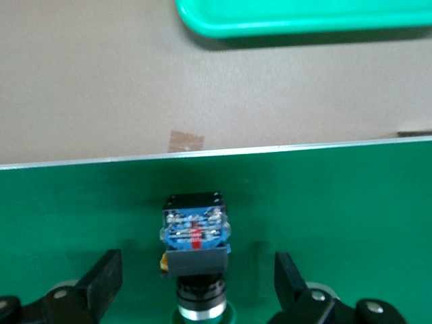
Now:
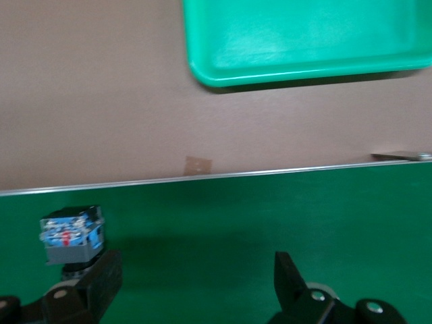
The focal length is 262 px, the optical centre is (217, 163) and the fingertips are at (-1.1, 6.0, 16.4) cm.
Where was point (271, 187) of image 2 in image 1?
[278, 169]
